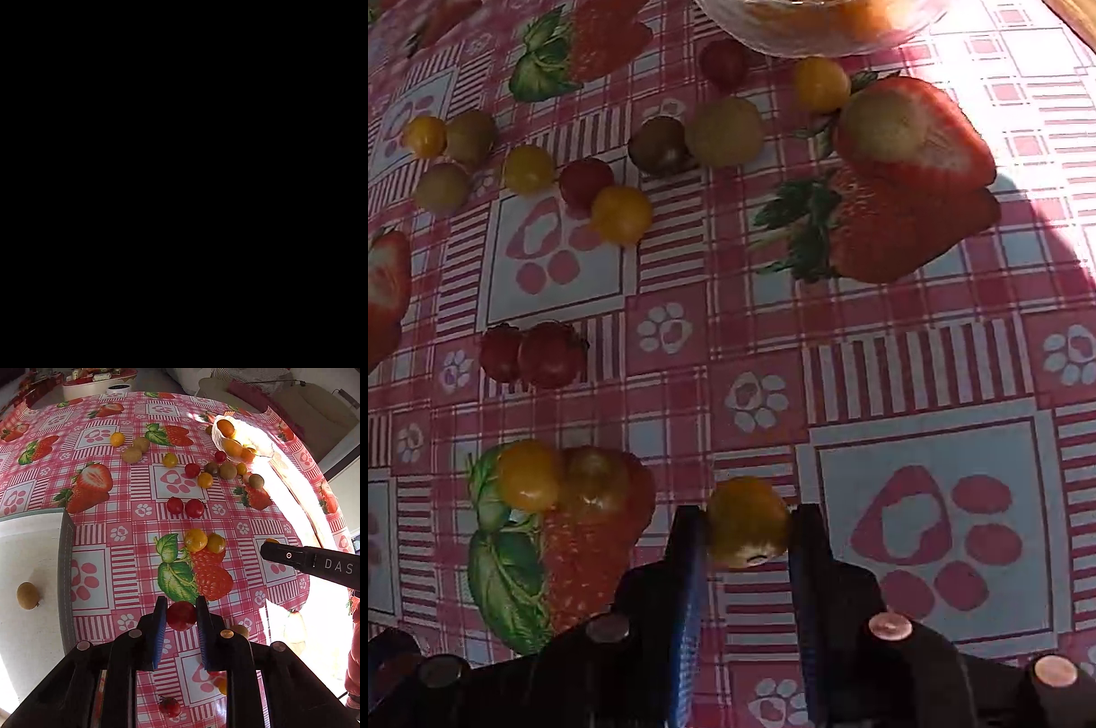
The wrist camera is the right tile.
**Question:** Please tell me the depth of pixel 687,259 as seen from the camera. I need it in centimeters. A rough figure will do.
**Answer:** ~19 cm.

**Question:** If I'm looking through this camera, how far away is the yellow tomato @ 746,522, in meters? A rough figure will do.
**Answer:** ~0.12 m.

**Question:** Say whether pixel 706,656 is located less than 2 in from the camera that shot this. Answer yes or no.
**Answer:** No.

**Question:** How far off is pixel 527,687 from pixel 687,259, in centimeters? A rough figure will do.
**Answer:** ~15 cm.

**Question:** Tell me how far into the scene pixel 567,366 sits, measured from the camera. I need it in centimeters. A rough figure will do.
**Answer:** ~18 cm.

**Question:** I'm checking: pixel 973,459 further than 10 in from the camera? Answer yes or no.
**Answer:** No.

